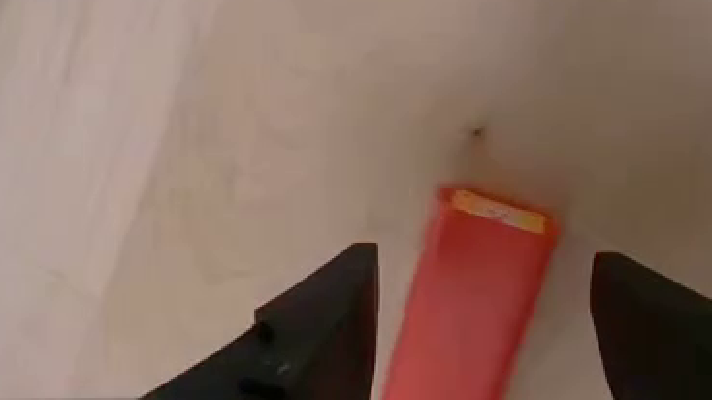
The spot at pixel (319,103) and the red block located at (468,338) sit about two inches from each other.
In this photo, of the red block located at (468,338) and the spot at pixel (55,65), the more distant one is the spot at pixel (55,65).
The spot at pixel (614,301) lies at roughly four inches from the camera.
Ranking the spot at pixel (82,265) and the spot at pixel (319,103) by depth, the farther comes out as the spot at pixel (82,265).
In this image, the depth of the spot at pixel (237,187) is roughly six inches.
